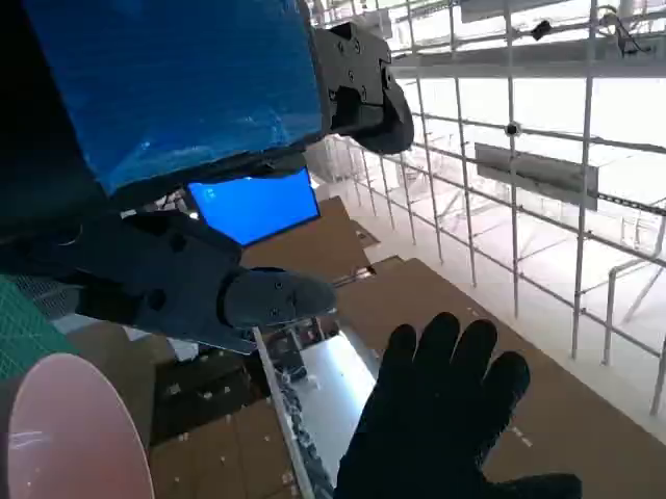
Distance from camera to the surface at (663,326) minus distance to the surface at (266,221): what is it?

1.31m behind.

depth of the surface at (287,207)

Depth: 1.22m.

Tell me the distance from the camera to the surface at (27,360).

Roughly 0.44m from the viewpoint.

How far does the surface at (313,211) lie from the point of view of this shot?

It's about 1.26m away.

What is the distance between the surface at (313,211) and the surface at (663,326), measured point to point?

2.55m or so.

